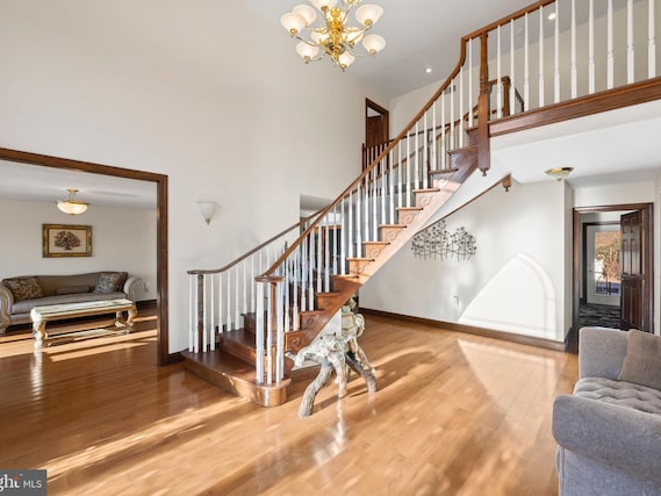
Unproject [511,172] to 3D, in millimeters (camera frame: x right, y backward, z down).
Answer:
(2238, -3794, -932)

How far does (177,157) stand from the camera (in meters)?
3.88

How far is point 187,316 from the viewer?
12.9 feet

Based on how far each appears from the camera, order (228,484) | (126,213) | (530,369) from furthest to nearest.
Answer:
(126,213), (530,369), (228,484)

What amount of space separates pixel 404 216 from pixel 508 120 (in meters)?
1.35

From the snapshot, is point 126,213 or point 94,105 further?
point 126,213

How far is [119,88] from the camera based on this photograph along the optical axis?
136 inches

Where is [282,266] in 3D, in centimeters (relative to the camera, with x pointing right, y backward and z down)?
(-55, -366, 22)

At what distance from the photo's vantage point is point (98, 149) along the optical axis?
331cm

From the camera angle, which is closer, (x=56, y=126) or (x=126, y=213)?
(x=56, y=126)

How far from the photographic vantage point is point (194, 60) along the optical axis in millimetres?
4048

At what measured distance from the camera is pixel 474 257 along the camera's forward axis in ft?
17.3

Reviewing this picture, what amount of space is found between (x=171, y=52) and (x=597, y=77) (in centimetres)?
587

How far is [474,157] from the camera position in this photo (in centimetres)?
318

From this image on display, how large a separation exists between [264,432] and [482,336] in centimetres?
405

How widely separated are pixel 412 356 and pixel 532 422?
1723 mm

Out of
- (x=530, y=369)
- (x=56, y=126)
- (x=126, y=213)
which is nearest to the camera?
(x=56, y=126)

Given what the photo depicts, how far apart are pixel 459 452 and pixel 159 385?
287 cm

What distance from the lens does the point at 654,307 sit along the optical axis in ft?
13.9

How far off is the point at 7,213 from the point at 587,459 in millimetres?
9129

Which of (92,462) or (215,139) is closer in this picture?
(92,462)

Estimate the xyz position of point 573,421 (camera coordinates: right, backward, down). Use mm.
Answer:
(1016, -1280, 723)

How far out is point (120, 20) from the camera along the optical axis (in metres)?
3.48
